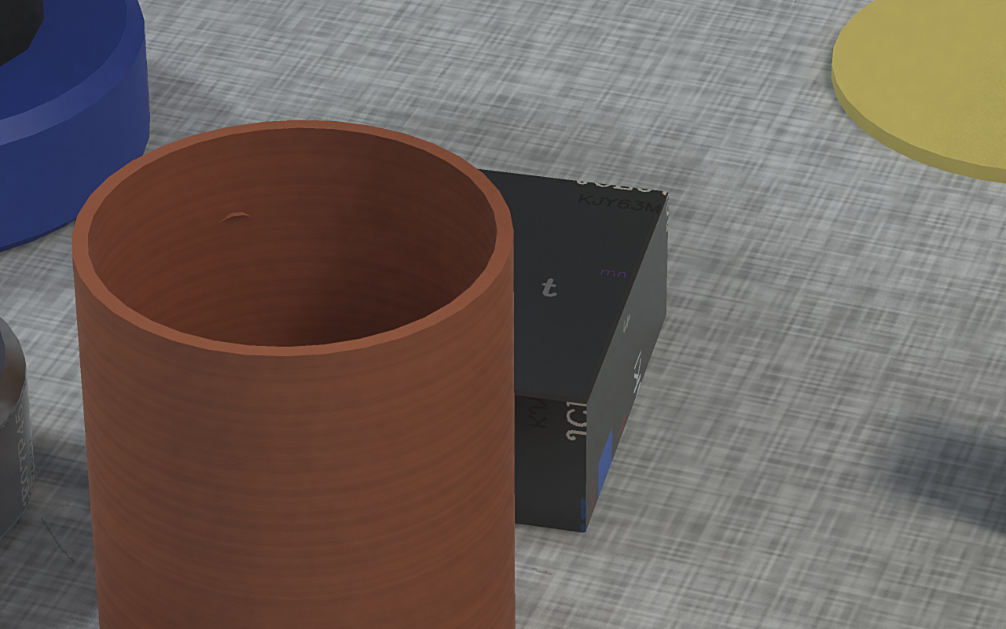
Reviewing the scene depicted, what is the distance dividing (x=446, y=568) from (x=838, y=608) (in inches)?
4.55

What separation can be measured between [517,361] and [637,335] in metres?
0.048

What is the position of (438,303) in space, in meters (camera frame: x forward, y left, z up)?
(0.808, 0.012, 0.002)

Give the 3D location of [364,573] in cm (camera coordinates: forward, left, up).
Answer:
(76.2, 2.6, -4.8)

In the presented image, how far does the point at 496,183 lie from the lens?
0.930 metres

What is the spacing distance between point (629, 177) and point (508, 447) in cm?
22.5

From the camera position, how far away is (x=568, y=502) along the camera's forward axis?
873 mm

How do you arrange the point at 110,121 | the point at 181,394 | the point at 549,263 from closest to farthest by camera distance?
the point at 181,394 < the point at 549,263 < the point at 110,121

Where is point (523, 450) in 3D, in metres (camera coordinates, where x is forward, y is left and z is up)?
(0.869, -0.004, -0.029)

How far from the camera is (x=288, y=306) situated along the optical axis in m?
0.821

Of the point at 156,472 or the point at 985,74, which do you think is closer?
the point at 156,472

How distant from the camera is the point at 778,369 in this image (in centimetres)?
92.9

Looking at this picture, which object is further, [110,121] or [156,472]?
[110,121]

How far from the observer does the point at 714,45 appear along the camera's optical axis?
1.051 m

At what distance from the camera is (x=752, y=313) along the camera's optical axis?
0.948m

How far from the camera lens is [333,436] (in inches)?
29.27

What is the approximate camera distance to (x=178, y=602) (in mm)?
771

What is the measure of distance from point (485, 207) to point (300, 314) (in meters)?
0.060

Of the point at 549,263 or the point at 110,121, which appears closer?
the point at 549,263

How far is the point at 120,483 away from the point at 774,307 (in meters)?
0.228

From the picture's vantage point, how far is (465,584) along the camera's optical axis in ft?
2.556

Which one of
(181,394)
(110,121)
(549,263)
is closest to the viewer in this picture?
(181,394)

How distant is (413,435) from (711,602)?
0.419 ft
